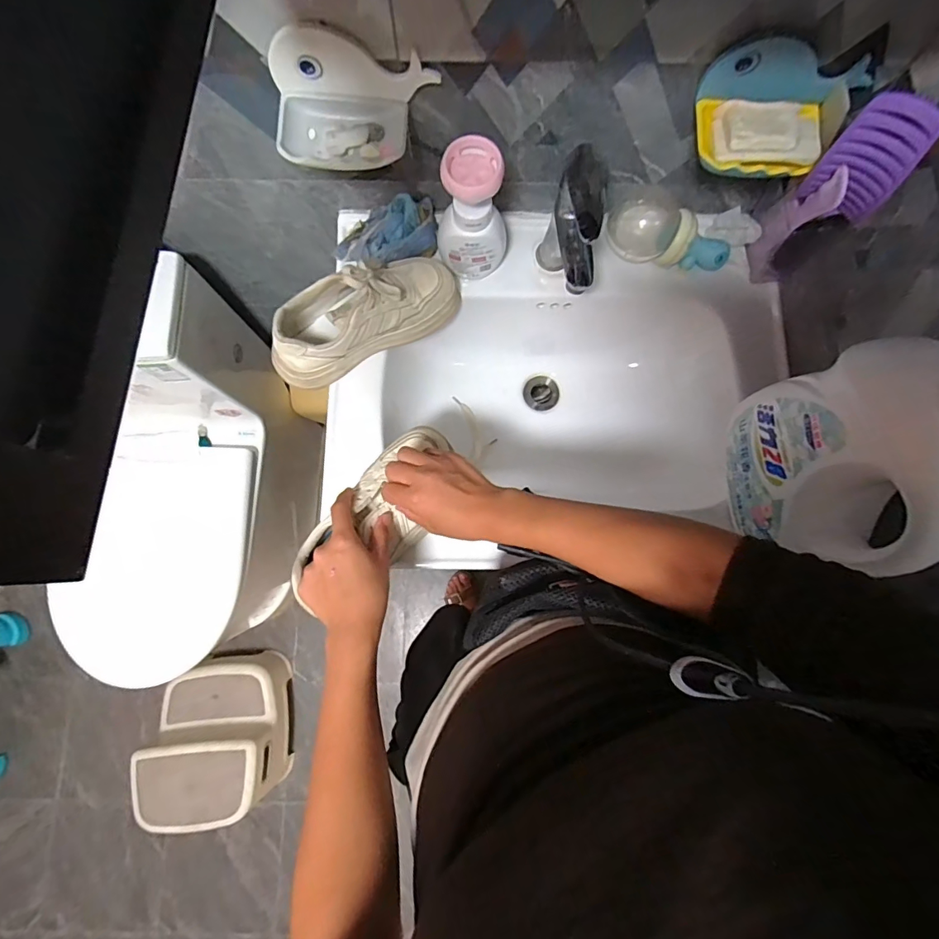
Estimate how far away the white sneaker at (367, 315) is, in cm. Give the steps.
Opposite edges: (271, 361), (450, 271)
Actual span across the line of sight: about 24.0 cm
Span in pixels = sqrt((450 - 271)^2 + (361 - 271)^2) = 200 px
Focal length: about 470 px
Depth = focal length * actual span / span in pixels = 470 * 24.0 / 200 = 56.4 cm
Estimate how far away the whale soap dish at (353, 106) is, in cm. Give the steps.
Opposite edges: (271, 77), (441, 77)
Actual span across the line of sight: about 16.7 cm
Span in pixels = 441 - 271 = 170 px
Depth = focal length * actual span / span in pixels = 470 * 16.7 / 170 = 46.2 cm
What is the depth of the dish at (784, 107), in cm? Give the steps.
Opposite edges: (697, 87), (872, 87)
Actual span across the line of sight: about 17.3 cm
Span in pixels = 872 - 697 = 175 px
Depth = focal length * actual span / span in pixels = 470 * 17.3 / 175 = 46.5 cm
